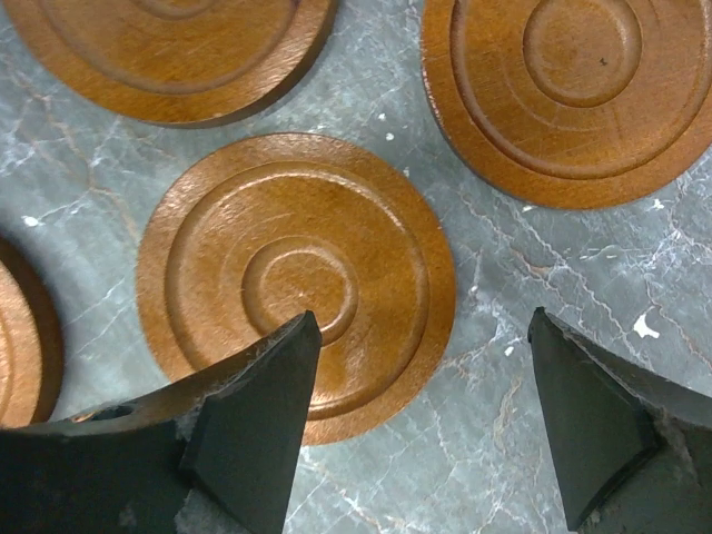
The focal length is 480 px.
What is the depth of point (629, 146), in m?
0.16
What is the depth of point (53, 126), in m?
0.17
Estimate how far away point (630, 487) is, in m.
0.08
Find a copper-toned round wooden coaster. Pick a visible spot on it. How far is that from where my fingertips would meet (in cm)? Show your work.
Where the fingertips would meet: pixel (424, 322), depth ~ 15.0 cm
Copper-toned round wooden coaster: pixel (180, 61), depth ~ 15.8 cm
Forward = object depth - fingertip depth = 15.8 - 15.0 = 0.8 cm
Right of the fingertips ~ -8.1 cm
Down from the fingertips ~ -8.5 cm
Distance = sqrt(forward**2 + right**2 + down**2) = sqrt(0.8**2 + (-8.1)**2 + (-8.5)**2) = 11.8 cm
